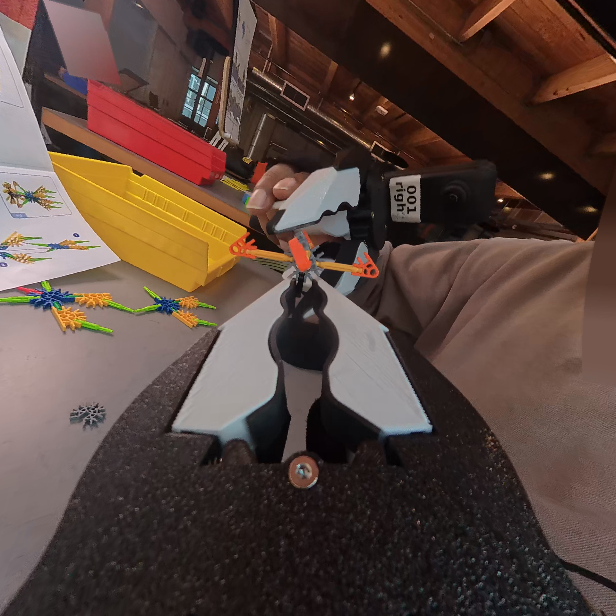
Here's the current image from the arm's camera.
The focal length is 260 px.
Between the yellow bin at (146,216) and the loose grey snowflake connector at (88,414), how far is it?

approximately 29.3 cm

Give the 3D distance separating the spot at (38,71) and the spot at (228,152).

approximately 133.9 cm

Judging from the image, how far is the spot at (407,58) from the spot at (42,173)?

approximately 422.8 cm

Which one is deeper in the image, the yellow bin at (146,216) or the spot at (407,58)?

the spot at (407,58)

How far does the loose grey snowflake connector at (88,414) lie from the point of view of this shot?

approximately 21.8 cm

nearer the camera? the spot at (52,503) or the spot at (228,152)

the spot at (52,503)

how far away is the spot at (322,412) from the camera in this shot

approximately 7.9 cm

